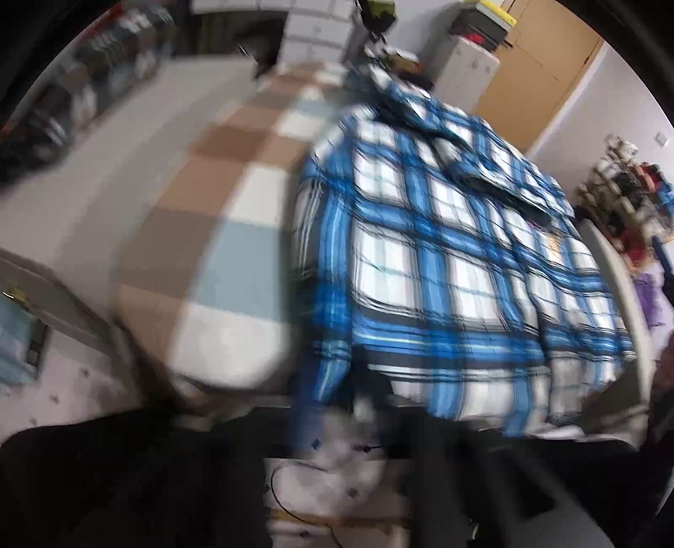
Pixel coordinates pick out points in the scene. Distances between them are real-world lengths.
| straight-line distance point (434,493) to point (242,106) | 0.398 metres. |
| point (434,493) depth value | 0.042 metres. |
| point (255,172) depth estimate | 0.211 metres. |
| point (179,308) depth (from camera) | 0.143 metres. |
